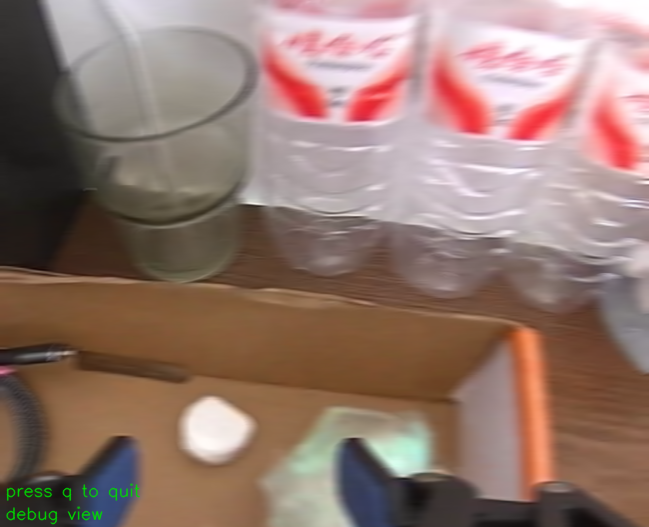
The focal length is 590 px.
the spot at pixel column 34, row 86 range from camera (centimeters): 25
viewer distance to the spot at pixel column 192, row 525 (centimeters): 22
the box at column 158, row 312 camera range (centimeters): 22
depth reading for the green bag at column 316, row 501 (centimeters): 20
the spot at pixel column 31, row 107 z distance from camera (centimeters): 25
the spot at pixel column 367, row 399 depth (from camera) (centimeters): 26
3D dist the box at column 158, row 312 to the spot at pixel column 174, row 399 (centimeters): 5
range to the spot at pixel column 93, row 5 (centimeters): 24
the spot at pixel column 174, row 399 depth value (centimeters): 25
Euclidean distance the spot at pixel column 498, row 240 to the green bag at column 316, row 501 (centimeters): 14
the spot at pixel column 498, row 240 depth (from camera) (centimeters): 26
